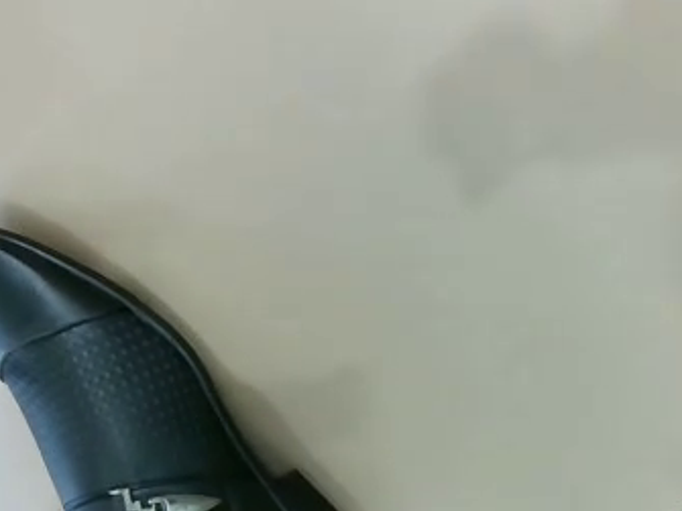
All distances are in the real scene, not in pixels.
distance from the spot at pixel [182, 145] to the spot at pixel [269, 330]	9.0 cm
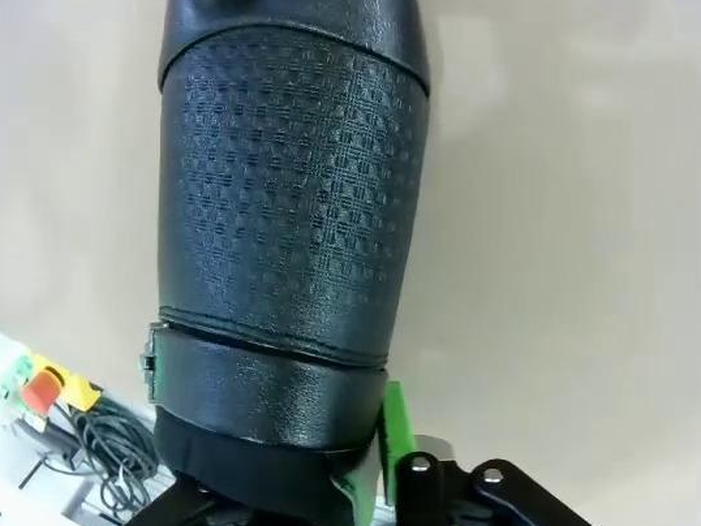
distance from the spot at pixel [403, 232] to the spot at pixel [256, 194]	3.5 cm
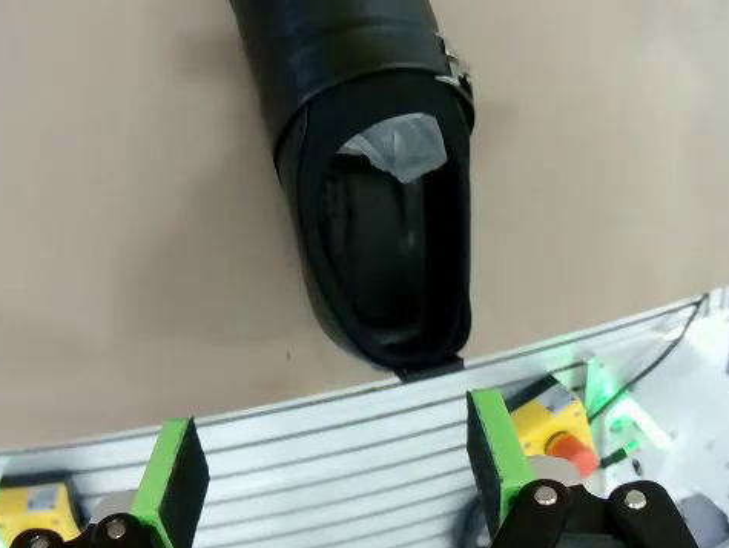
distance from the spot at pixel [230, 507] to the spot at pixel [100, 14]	44.1 cm
